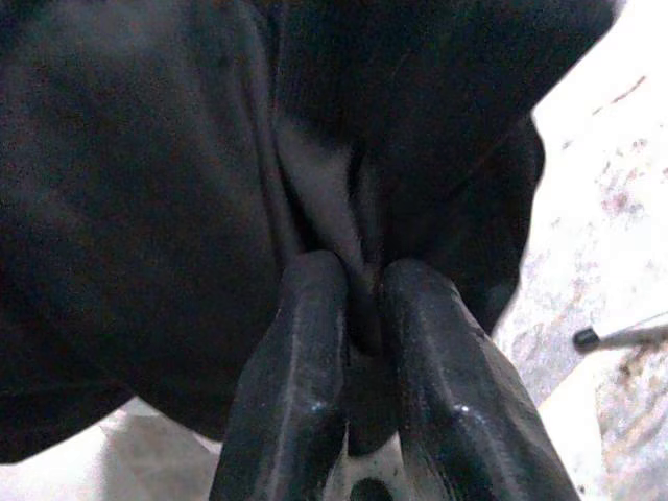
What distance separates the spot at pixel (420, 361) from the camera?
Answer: 63 mm
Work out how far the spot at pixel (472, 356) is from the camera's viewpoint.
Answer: 63 mm
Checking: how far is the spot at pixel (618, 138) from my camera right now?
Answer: 766 mm
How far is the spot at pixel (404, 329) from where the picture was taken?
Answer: 70 mm
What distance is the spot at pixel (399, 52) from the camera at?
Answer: 80 mm
